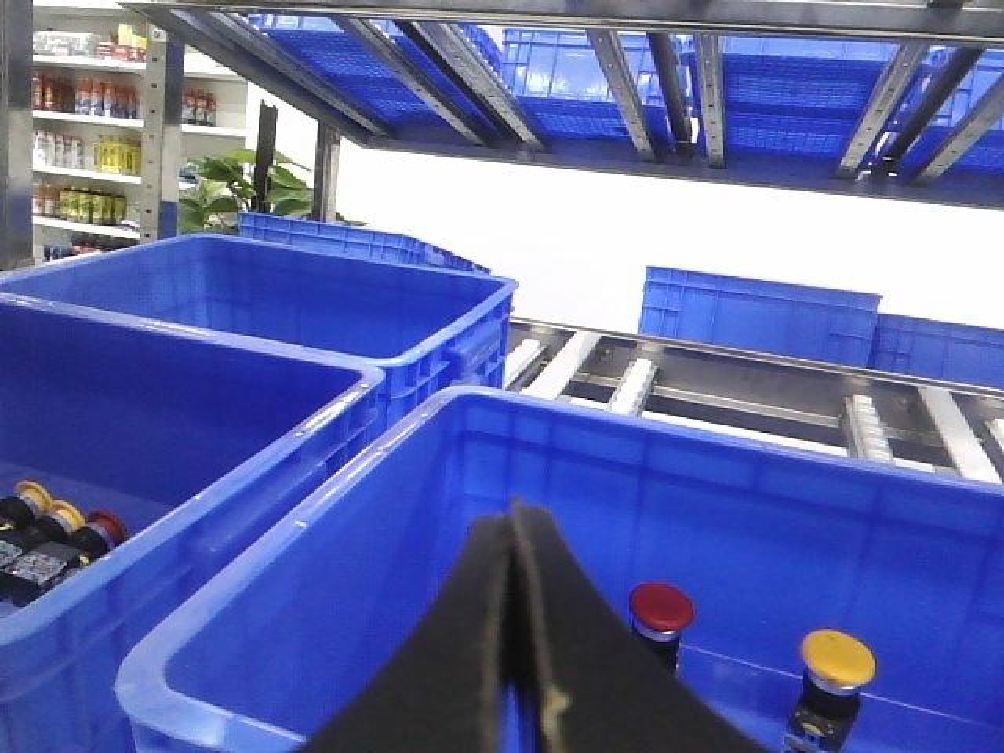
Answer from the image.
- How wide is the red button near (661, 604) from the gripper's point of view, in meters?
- I'd say 0.036 meters.
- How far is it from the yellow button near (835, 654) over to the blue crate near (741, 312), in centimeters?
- Roughly 82.2 centimeters.
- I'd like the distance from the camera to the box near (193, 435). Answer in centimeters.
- Looks like 58.8 centimeters.
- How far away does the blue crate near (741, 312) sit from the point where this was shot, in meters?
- Estimated at 1.175 meters.
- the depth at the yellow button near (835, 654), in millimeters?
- The depth is 406 millimeters.
